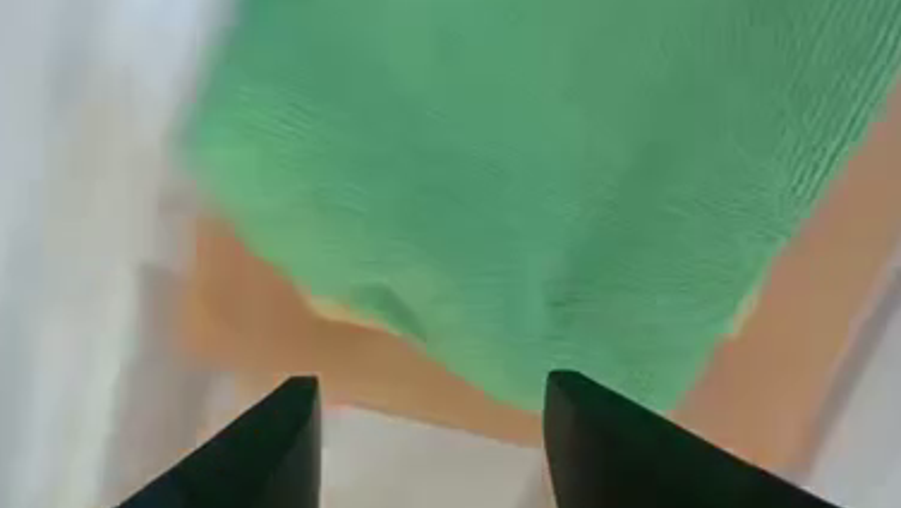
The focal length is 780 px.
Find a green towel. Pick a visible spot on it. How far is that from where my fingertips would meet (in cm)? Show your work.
Where the fingertips would meet: pixel (429, 409), depth ≈ 11.0 cm
Green towel: pixel (576, 29), depth ≈ 17.0 cm
Ahead = object depth − fingertip depth = 17.0 − 11.0 = 6.0 cm
Right of the fingertips ≈ 3.8 cm
Down from the fingertips ≈ -7.3 cm
Total distance = √(ahead² + right² + down²) = √(6.0² + 3.8² + (-7.3)²) = 10.2 cm
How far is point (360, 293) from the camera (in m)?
0.175
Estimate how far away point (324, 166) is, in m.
0.160
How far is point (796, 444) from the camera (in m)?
0.301
